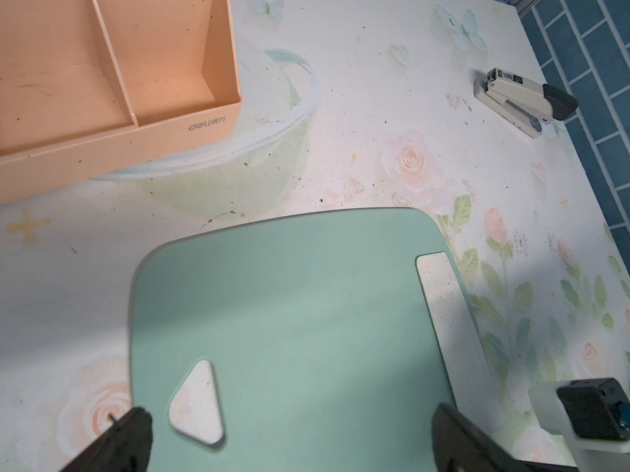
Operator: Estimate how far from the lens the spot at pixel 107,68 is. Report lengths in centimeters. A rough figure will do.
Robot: Approx. 18 cm.
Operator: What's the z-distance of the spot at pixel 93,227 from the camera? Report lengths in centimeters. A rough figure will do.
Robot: Approx. 20 cm.
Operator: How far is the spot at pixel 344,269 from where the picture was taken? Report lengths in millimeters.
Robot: Approx. 284 mm.
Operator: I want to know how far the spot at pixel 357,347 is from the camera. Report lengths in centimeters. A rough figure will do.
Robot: Approx. 27 cm.
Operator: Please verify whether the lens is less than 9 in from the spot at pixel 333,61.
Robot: No.
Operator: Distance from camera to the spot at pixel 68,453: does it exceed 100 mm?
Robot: Yes.
